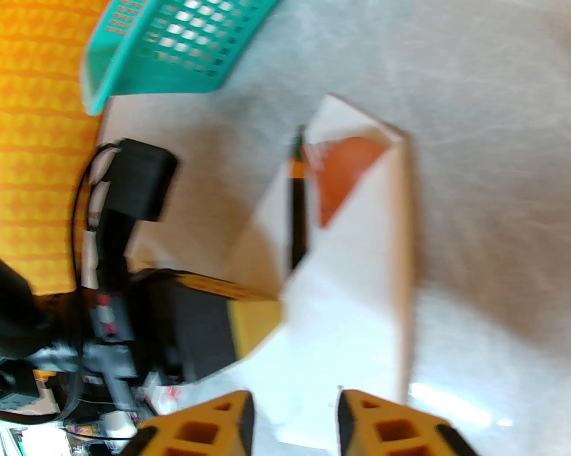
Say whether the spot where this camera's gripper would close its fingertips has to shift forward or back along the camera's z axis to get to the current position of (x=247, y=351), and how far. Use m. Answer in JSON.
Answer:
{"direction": "forward", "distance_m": 0.062}

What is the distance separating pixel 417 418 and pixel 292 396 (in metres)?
0.131

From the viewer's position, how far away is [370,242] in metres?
0.141

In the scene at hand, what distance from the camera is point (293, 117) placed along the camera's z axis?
0.577 feet

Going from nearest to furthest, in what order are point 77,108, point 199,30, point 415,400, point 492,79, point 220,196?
point 492,79 → point 415,400 → point 199,30 → point 220,196 → point 77,108

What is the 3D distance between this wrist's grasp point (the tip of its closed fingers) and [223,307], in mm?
69

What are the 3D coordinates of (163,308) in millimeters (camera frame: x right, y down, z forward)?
(-66, 33, 144)

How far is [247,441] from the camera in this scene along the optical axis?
0.265 ft

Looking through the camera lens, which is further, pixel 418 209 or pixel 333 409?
pixel 333 409

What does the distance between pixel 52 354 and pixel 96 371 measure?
3.2 centimetres

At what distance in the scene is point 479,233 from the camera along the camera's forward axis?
11.5 centimetres

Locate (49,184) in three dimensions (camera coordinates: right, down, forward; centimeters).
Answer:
(-48.2, -12.2, 43.4)

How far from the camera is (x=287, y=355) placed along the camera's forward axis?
18.2cm

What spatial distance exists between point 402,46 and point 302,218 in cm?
11.9

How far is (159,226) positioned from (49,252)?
43.1 centimetres

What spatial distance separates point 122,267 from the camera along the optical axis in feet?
0.479

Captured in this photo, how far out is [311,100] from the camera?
168mm

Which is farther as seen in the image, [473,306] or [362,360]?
[362,360]

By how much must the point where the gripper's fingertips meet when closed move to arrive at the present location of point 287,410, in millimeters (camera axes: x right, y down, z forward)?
(-4, 66, 94)

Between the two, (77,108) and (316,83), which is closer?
(316,83)

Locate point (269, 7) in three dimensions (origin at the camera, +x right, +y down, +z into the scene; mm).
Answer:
(-16, -188, 177)

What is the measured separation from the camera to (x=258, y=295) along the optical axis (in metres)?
0.177

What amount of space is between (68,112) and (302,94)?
0.532 m

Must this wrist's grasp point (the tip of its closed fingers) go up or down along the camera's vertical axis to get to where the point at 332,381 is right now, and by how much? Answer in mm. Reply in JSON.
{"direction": "down", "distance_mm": 31}

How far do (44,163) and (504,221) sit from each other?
0.671 m

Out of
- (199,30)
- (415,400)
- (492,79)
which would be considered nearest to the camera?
(492,79)

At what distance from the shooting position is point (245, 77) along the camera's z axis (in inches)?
7.97
